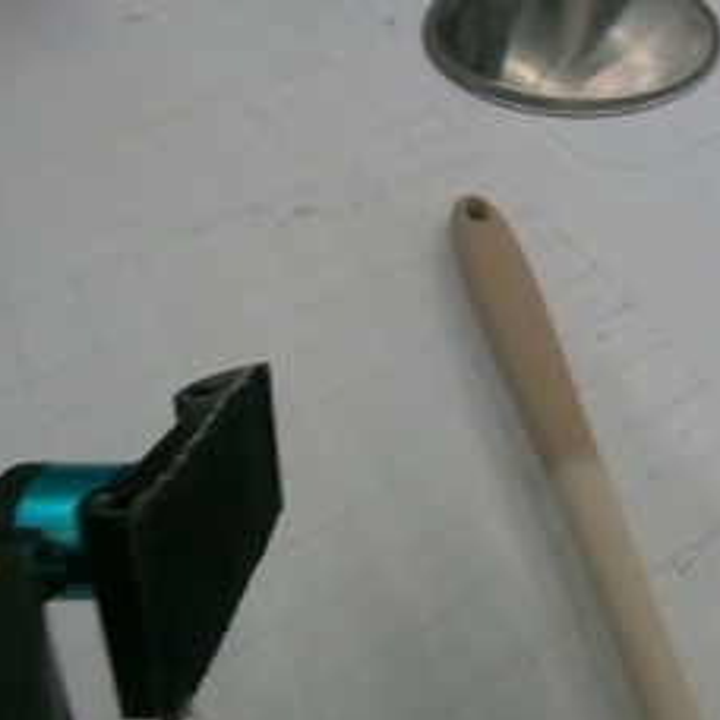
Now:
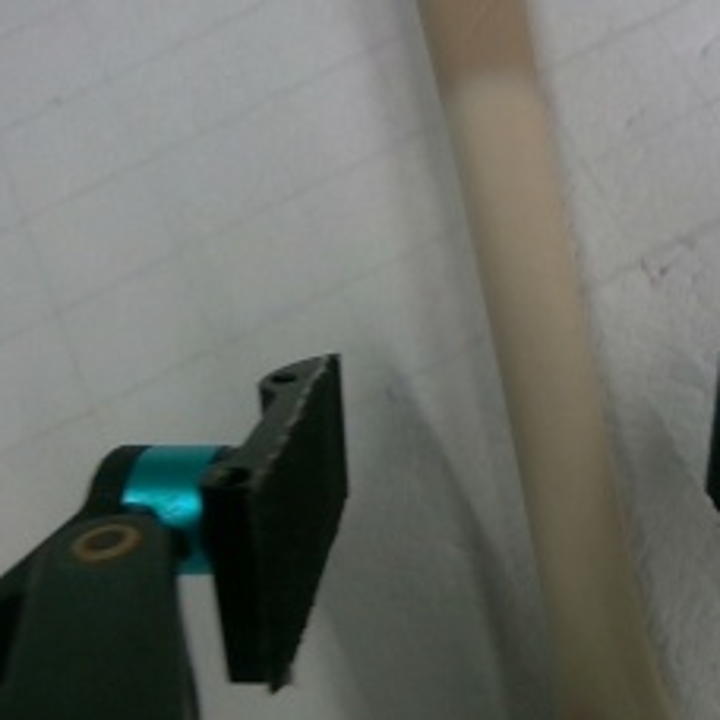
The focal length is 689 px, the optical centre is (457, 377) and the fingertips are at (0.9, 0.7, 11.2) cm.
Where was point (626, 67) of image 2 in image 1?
[640, 444]
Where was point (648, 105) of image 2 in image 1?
[657, 466]
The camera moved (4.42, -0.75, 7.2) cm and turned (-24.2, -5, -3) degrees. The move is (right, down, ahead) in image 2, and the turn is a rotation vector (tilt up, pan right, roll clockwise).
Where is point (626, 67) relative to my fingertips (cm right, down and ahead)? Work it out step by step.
Match in image 1: (640, 444)
Lens distortion: small
Without the rotation = (640, 444) rotated by (24.2, 5, 3) degrees = (721, 154)
Parallax in x = 721 − 626 = 95 px
Pixels from centre = 721 − 457 = 264 px
Depth = (focal length × move right − pixels from centre × move ahead) ÷ parallax = (689 × 4.42 − 264 × 7.2) ÷ 95 = (3045.38 − 1900.8) ÷ 95 = 1144.58 ÷ 95 = 12.0 cm
Right of the camera = (x − centre x) × depth ÷ focal length = (626 − 457) × 12.0 ÷ 689 = 2.9 cm
Down from the camera = (y − centre y) × depth ÷ focal length = (67 − 377) × 12.0 ÷ 689 = -5.4 cm
From the fingertips = (right, down, depth) − fingertips = (2.9, -5.4, 12.0) − (0.9, 0.7, 11.2) = (2.0, -6.1, 0.8) cm
Between the fingers? no
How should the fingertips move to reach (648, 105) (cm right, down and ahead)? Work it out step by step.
Match in image 1: (657, 466)
Lens distortion: small
Without the rotation = (657, 466) rotated by (24.2, 5, 3) degrees = (735, 180)
Parallax in x = 735 − 648 = 87 px
Pixels from centre = 735 − 457 = 278 px
Depth = (focal length × move right − pixels from centre × move ahead) ÷ parallax = (689 × 4.42 − 278 × 7.2) ÷ 87 = (3045.38 − 2001.6) ÷ 87 = 1043.78 ÷ 87 = 12.0 cm
Right of the camera = (x − centre x) × depth ÷ focal length = (648 − 457) × 12.0 ÷ 689 = 3.3 cm
Down from the camera = (y − centre y) × depth ÷ focal length = (105 − 377) × 12.0 ÷ 689 = -4.7 cm
From the fingertips = (right, down, depth) − fingertips = (3.3, -4.7, 12.0) − (0.9, 0.7, 11.2) = (2.4, -5.4, 0.8) cm
Between the fingers? no
